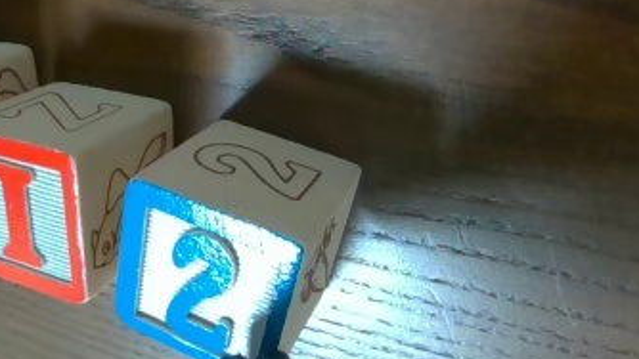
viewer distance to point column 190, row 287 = 9 centimetres
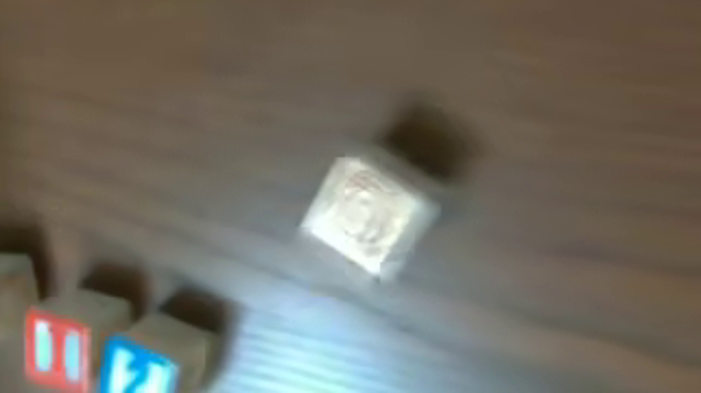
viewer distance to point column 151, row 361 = 26 centimetres
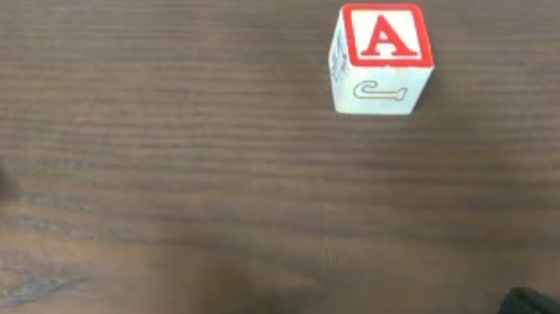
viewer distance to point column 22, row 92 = 22 centimetres
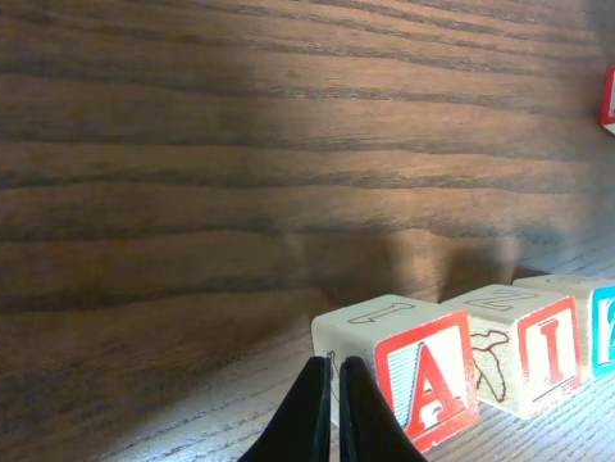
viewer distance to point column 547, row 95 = 17 centimetres
